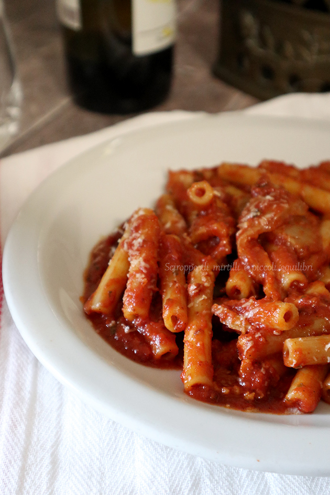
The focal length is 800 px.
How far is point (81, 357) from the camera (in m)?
0.247
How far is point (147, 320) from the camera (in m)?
0.274
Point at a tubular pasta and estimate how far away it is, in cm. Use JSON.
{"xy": [198, 329], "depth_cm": 26.7}
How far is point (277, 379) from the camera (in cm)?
26.1
